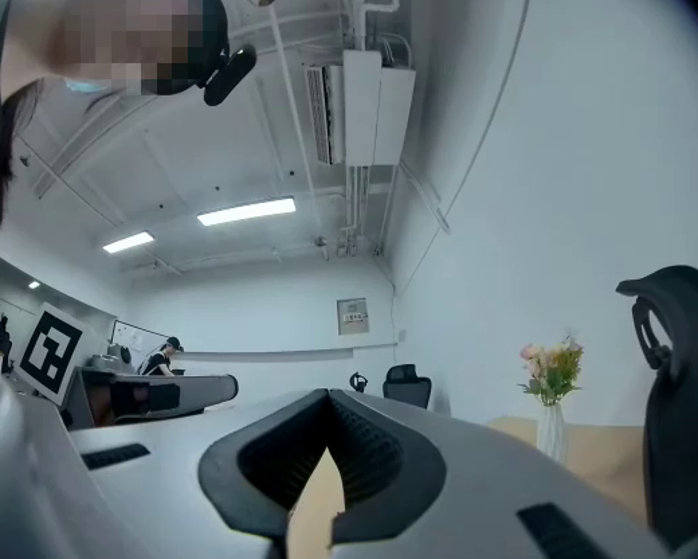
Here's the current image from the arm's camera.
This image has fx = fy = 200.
**depth check: the point at (427, 280) vs the point at (348, 137), which is farther**
The point at (427, 280)

**What's the camera's distance to the point at (372, 285)? Report lengths in feet.**
10.7 feet

**Which one's nearer, the point at (459, 121) or the point at (322, 120)?**
The point at (459, 121)

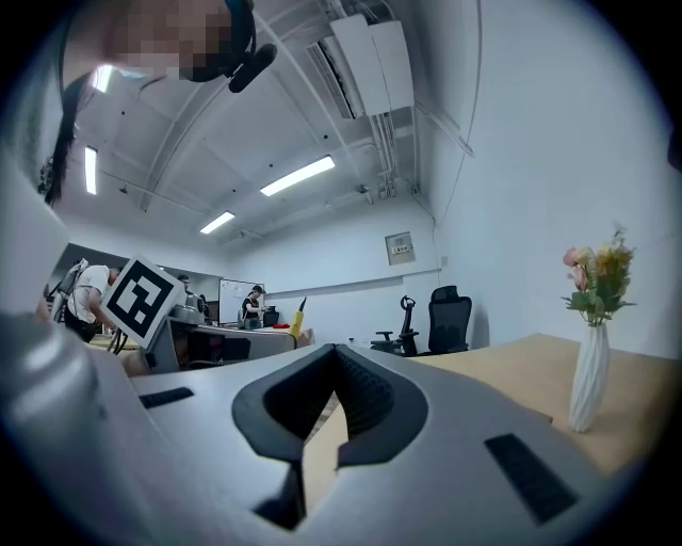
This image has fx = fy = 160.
**depth check: the point at (262, 255) vs the point at (425, 252), which is farther**
The point at (262, 255)

**What's the camera's distance to the point at (359, 235)? Report lengths in feet.**
10.0 feet

**Which one's nearer, the point at (396, 229) or the point at (192, 226)?**
The point at (396, 229)

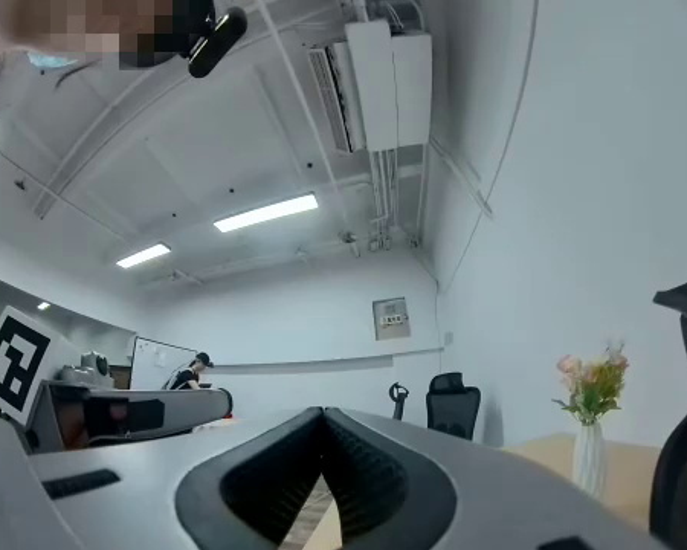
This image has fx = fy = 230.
**depth check: the point at (402, 381) vs the point at (277, 346), which is farther**
The point at (277, 346)

**What's the camera's distance to the point at (267, 176)? Report lengths in feet.**
8.5 feet

**Which one's nearer, the point at (258, 402) or the point at (217, 121)?**
The point at (217, 121)

